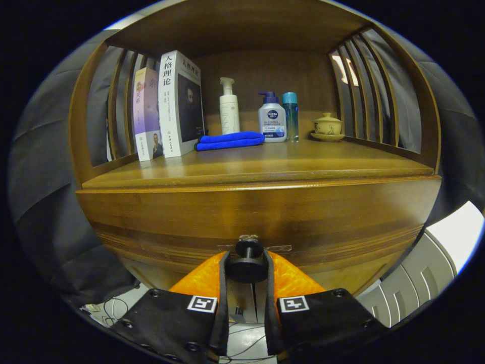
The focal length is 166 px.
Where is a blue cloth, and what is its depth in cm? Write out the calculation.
Location: (230, 141)
Opposite edges: (197, 144), (265, 137)
Apparent span = sqrt((265 - 197)^2 + (144 - 137)^2) = 68 px
Actual span: about 13.4 cm
Distance = focal length * actual span / apparent span = 166 * 13.4 / 68 = 32.7 cm
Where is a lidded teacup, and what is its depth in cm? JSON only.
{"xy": [327, 126], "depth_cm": 33.1}
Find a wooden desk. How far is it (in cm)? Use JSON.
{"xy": [256, 164], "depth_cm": 16.9}
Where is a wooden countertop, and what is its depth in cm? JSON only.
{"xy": [276, 167], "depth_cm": 15.4}
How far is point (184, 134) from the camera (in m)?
0.287
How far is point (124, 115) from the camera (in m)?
0.248
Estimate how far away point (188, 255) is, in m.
0.169
